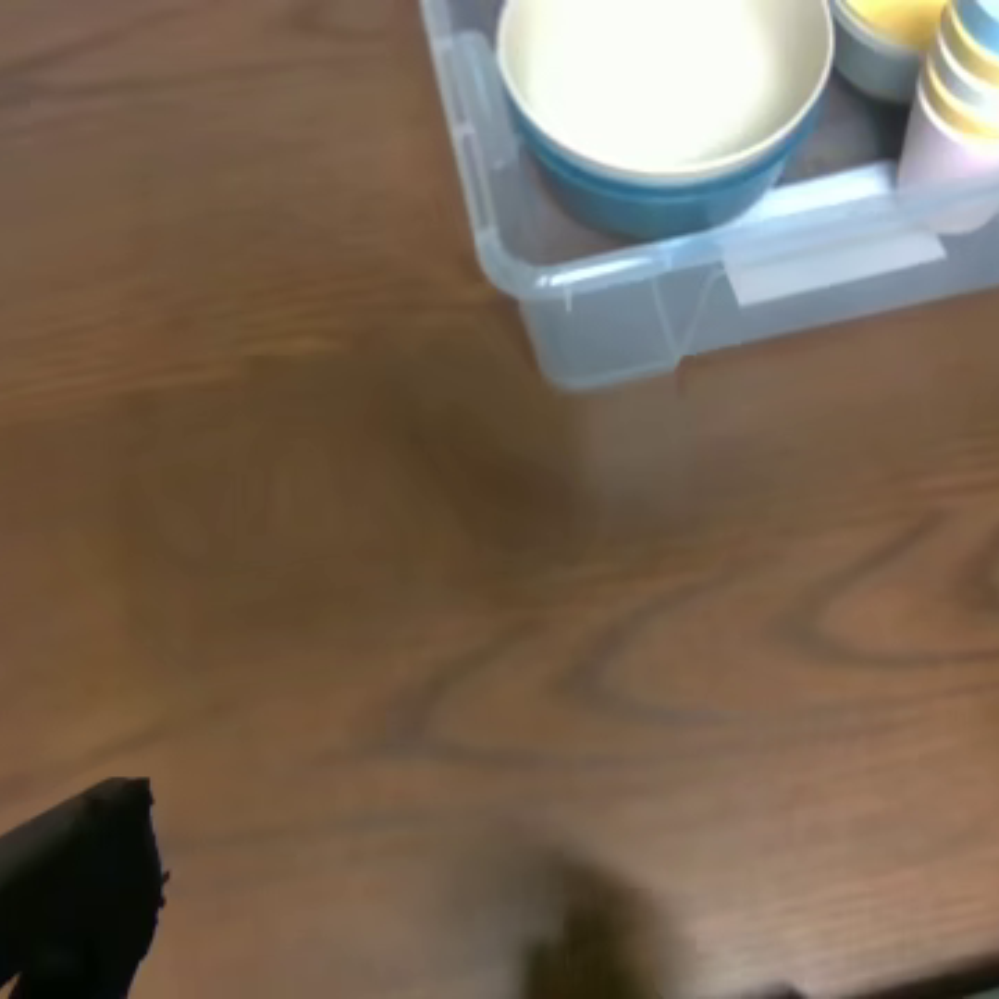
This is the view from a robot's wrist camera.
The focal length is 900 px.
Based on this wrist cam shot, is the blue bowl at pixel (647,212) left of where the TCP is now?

no

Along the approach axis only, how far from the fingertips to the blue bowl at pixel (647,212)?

40 cm

